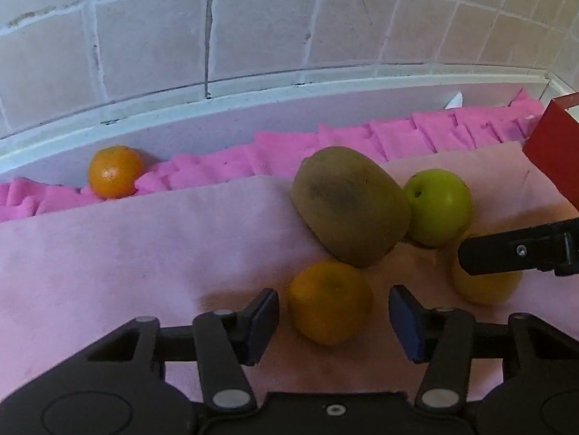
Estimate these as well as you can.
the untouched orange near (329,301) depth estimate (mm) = 153
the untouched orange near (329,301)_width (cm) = 4.1
